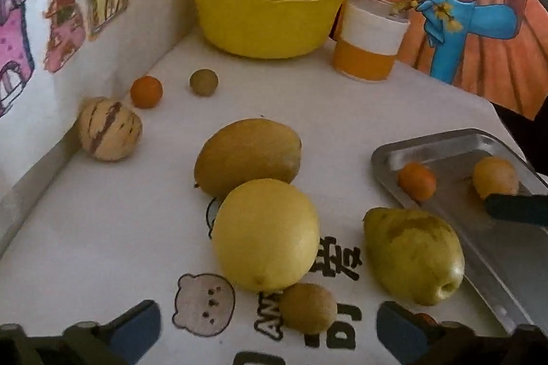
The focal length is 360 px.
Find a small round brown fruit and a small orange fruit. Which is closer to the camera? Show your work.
Small round brown fruit: pixel (307, 309), depth: about 17.1 cm
Small orange fruit: pixel (417, 181), depth: about 25.3 cm
Depths: 17.1 < 25.3
Answer: small round brown fruit
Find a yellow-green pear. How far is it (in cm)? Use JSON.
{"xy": [412, 255], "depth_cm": 17.7}
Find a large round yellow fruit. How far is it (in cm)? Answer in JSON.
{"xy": [267, 234], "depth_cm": 16.5}
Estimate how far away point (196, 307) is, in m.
0.181
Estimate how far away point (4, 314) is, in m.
0.149
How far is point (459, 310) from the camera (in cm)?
20.4
